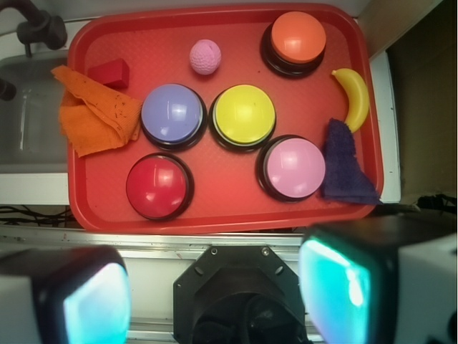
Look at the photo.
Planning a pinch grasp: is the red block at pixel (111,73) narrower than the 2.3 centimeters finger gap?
no
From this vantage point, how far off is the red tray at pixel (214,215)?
about 30.4 centimeters
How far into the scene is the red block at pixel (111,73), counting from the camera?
about 30.2 centimeters
